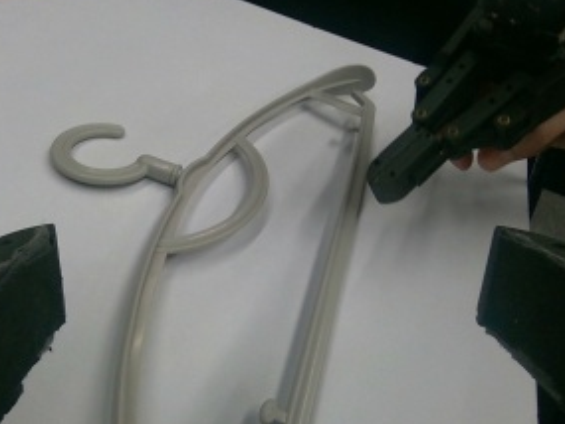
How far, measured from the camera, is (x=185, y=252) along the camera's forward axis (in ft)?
0.764

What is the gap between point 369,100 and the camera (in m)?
0.405

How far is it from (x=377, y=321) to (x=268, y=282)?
0.200ft

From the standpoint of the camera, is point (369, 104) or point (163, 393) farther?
point (369, 104)

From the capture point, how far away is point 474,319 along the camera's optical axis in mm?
252

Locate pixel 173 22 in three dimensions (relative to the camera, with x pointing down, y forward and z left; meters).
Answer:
(-0.200, 0.444, 0.116)

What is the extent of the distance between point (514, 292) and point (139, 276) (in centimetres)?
17.3

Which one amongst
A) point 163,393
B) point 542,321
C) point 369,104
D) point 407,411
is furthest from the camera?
point 369,104

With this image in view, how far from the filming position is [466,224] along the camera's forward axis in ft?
1.025

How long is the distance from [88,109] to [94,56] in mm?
84

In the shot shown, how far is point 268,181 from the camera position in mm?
296

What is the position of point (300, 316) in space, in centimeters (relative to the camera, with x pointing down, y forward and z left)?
(5.4, 22.4, -0.8)

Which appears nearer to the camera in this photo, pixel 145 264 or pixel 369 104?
pixel 145 264

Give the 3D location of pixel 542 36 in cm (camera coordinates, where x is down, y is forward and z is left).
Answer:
(-8.2, 21.6, -12.0)

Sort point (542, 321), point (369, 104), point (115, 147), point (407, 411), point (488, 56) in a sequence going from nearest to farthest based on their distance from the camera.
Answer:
point (542, 321) < point (407, 411) < point (488, 56) < point (115, 147) < point (369, 104)

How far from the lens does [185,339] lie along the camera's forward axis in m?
0.197

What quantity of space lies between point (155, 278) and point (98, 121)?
5.78 inches

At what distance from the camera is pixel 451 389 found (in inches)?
8.50

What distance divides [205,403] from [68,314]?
2.96 inches

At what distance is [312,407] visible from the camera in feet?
0.625

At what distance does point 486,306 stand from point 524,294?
0.010 meters

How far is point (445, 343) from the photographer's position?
0.770ft

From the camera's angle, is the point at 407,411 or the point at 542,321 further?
the point at 407,411
